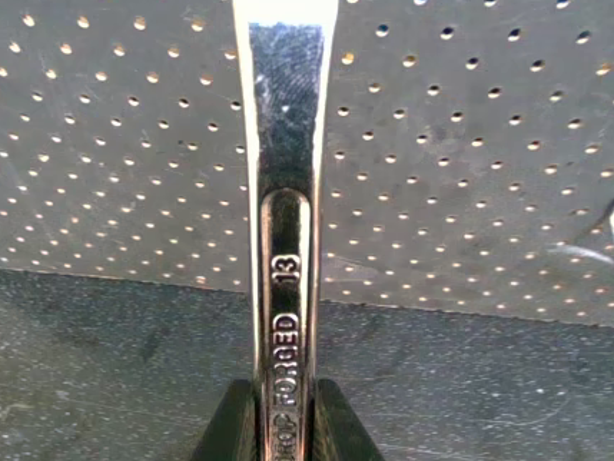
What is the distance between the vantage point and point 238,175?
254mm

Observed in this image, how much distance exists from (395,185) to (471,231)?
0.056 m

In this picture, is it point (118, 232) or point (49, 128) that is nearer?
point (49, 128)

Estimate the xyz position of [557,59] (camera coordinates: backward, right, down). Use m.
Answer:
(-0.194, 0.100, -0.069)

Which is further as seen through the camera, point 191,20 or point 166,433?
point 166,433

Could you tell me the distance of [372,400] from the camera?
290 mm

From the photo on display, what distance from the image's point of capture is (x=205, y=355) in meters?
0.306

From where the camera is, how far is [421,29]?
0.621 ft

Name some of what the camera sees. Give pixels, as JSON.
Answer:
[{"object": "wrench", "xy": [285, 195]}]

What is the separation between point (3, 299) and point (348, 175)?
0.896 ft

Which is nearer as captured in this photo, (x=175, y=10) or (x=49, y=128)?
(x=175, y=10)

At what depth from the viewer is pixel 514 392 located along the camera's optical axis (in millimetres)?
295

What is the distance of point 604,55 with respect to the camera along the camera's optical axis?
0.628 ft

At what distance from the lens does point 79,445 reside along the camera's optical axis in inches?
10.56

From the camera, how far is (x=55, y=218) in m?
0.295

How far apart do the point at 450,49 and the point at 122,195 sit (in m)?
0.196

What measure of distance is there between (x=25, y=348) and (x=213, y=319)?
0.435 ft

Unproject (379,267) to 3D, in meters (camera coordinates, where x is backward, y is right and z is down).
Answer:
(-0.301, 0.046, 0.023)
